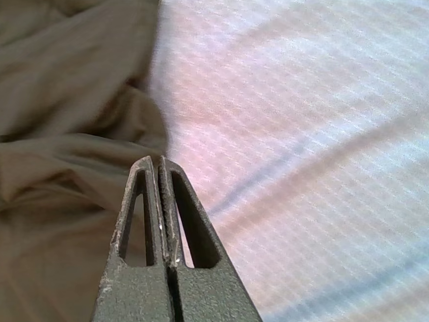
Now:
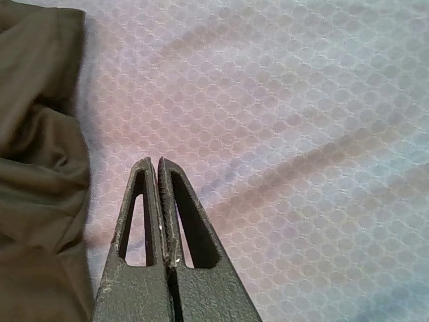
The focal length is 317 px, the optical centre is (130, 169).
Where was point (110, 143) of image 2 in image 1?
[183, 121]
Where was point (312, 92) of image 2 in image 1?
[373, 79]
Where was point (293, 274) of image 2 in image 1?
[350, 231]
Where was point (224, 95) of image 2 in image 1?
[294, 80]
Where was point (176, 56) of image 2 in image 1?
[251, 44]
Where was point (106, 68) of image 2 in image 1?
[182, 52]
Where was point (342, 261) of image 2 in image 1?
[391, 219]
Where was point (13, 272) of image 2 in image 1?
[91, 240]
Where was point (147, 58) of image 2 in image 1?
[223, 45]
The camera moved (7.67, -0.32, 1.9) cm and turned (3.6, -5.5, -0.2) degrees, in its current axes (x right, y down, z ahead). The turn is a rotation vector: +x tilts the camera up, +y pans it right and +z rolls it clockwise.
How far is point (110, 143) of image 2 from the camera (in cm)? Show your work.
Same point in image 1: (183, 121)
Lens distortion: small
Without the rotation = (183, 121) rotated by (-3.6, 5.5, 0.2) degrees = (215, 141)
Shift in x = 215 − 110 = 105 px
Pixels from centre = 215 − 130 = 85 px
Depth = (focal length × move right − pixels from centre × move ahead) ÷ shift = (317 × 7.67 − 85 × 1.9) ÷ 105 = (2431.39 − 161.5) ÷ 105 = 2269.89 ÷ 105 = 21.6 cm
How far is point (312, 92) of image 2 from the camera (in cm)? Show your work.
Same point in image 1: (373, 79)
Lens distortion: small
Without the rotation = (373, 79) rotated by (-3.6, 5.5, 0.2) degrees = (421, 95)
Shift in x = 421 − 312 = 109 px
Pixels from centre = 421 − 130 = 291 px
Depth = (focal length × move right − pixels from centre × move ahead) ÷ shift = (317 × 7.67 − 291 × 1.9) ÷ 109 = (2431.39 − 552.9) ÷ 109 = 1878.49 ÷ 109 = 17.2 cm
